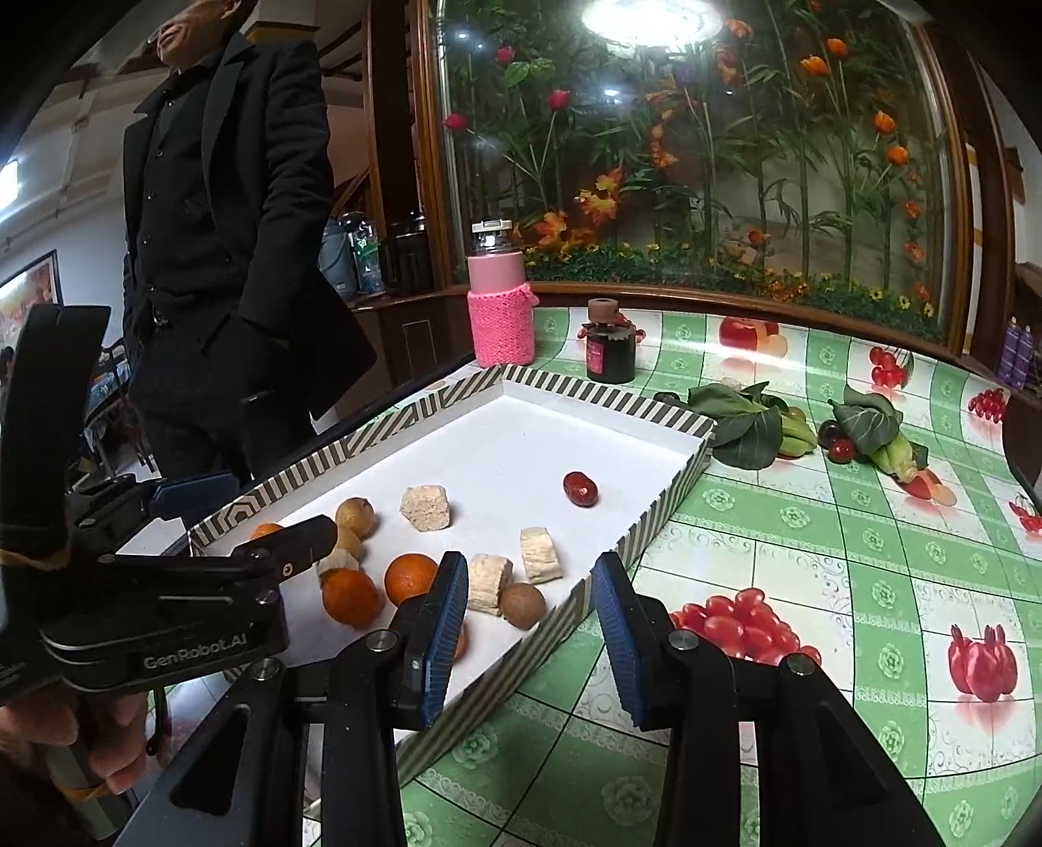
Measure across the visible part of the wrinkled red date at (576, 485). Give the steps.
True size ≈ 2.6 cm
Opposite edges: (566, 475), (594, 503)
Size in the image = √((594 − 566)² + (503 − 475)²) = 40 px
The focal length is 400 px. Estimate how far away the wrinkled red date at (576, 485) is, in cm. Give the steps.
Depth = focal length × true size / size in the image = 400 × 2.6 / 40 = 26.0 cm
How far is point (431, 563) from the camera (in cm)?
19.8
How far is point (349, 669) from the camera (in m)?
0.067
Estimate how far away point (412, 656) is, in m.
0.074
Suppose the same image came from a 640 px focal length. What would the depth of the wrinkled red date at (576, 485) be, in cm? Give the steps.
Depth = focal length × true size / size in the image = 640 × 2.6 / 40 = 41.6 cm
